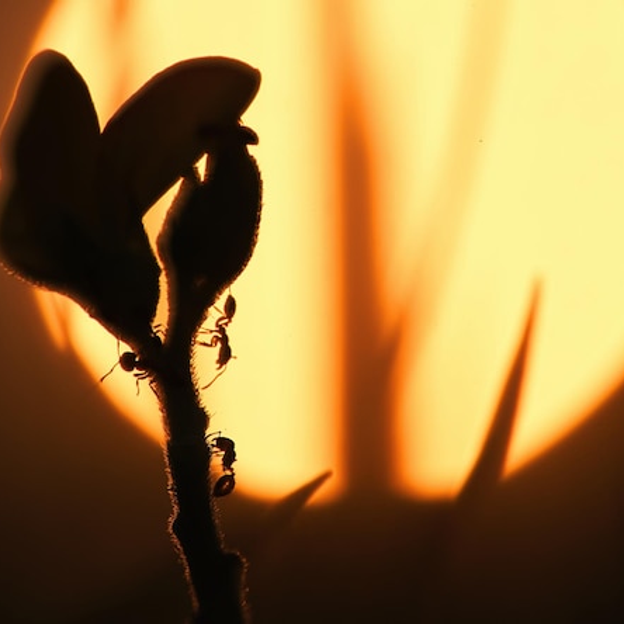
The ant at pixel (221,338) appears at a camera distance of 6.1 centimetres.
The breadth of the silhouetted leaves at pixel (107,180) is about 1.3 centimetres.
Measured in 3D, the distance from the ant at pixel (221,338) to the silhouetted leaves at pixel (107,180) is 1.0 centimetres.
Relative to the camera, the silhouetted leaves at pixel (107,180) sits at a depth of 5.6 centimetres.
